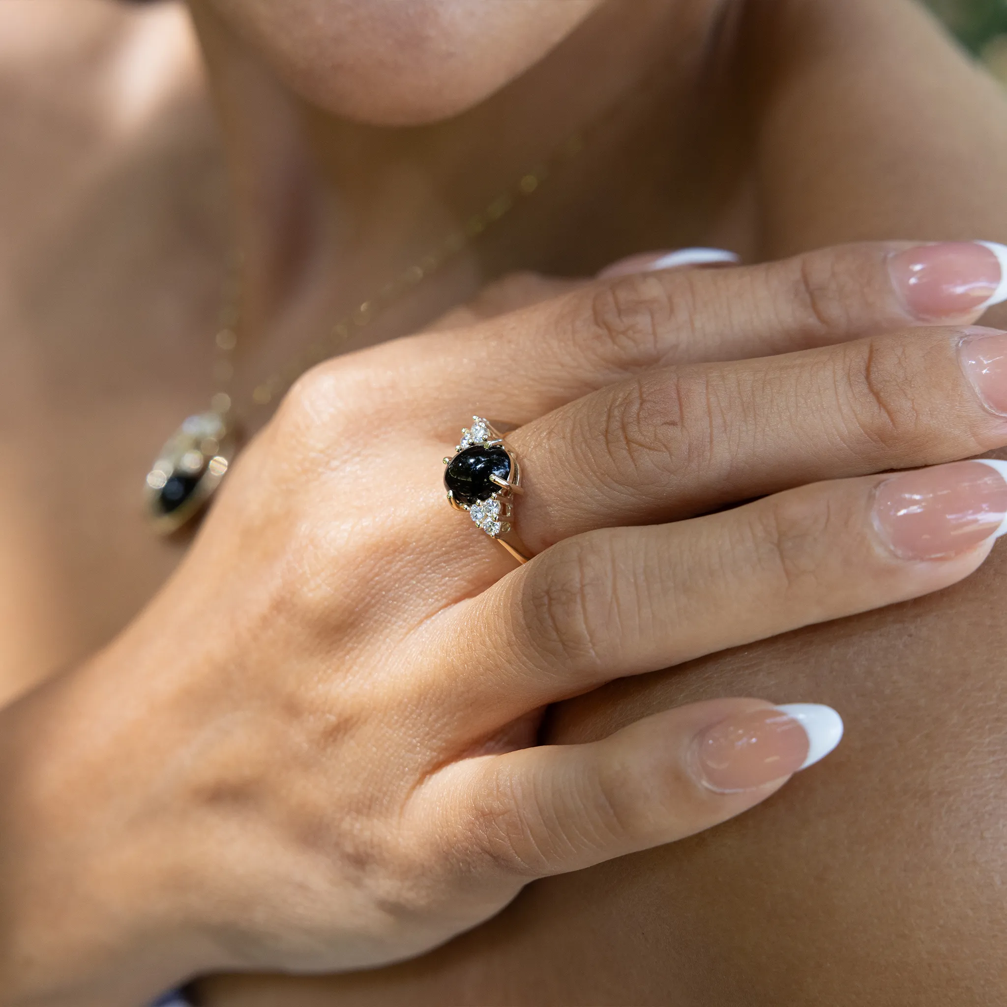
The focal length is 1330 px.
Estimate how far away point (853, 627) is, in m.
0.15
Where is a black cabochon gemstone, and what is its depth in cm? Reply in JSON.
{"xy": [476, 473], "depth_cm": 16.5}
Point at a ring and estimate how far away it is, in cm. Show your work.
Location: (487, 483)
Opposite edges: (472, 417), (518, 562)
Apparent size = √((518 − 472)² + (562 − 417)²) = 152 px
Actual size ≈ 1.9 cm
Distance = focal length × actual size ÷ apparent size = 1330 × 1.9 ÷ 152 = 16.6 cm
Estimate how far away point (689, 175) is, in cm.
21.6
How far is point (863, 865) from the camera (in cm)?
14.8
